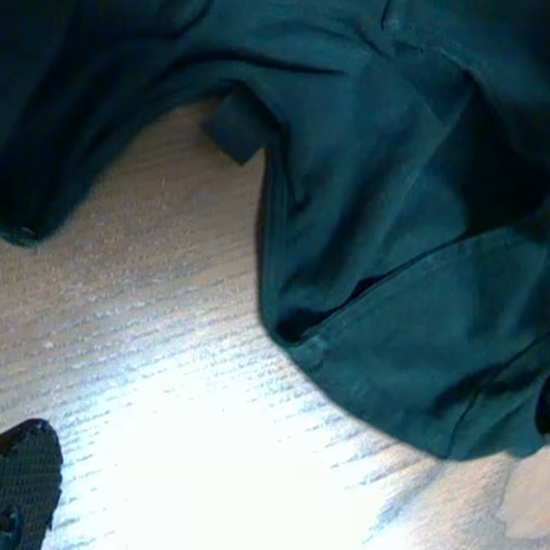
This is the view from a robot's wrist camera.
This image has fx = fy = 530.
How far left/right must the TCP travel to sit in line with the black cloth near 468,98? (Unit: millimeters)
71 mm to the right, roughly.
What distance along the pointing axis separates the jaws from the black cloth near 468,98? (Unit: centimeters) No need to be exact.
About 16 cm, forward only.
